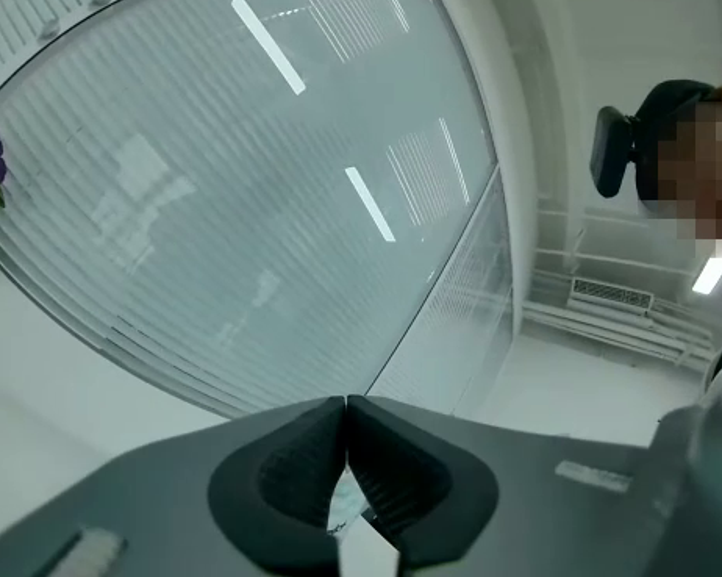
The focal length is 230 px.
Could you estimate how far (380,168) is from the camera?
22.59 inches

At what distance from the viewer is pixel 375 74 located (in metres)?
0.488

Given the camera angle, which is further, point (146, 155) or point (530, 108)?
point (530, 108)

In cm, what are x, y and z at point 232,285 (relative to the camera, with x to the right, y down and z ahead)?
(-23.8, -0.5, 40.1)

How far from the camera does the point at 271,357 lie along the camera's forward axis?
489mm

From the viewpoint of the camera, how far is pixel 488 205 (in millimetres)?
1103

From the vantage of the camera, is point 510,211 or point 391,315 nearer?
point 391,315

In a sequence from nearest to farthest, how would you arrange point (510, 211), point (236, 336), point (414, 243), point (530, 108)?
point (236, 336) < point (414, 243) < point (510, 211) < point (530, 108)

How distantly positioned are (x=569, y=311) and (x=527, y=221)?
1171mm

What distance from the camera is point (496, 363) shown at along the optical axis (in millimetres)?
2020

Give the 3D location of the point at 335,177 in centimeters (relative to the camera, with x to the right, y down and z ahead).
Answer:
(-5.6, -24.8, 49.2)

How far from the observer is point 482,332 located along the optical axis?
143.6cm

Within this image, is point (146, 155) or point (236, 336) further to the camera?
point (236, 336)

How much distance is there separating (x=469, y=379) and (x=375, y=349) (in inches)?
45.08

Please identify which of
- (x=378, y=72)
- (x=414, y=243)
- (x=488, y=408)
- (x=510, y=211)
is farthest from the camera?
(x=488, y=408)

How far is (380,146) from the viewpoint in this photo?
557 millimetres

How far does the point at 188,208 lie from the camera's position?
319 mm

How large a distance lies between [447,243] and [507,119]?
3.420 feet

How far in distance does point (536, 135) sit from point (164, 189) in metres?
2.622

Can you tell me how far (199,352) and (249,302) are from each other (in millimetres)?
136

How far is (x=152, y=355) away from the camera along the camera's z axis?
1.059ft

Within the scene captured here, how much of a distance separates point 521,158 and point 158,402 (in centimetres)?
219.9

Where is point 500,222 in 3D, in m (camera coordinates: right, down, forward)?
(0.855, -0.393, 1.296)
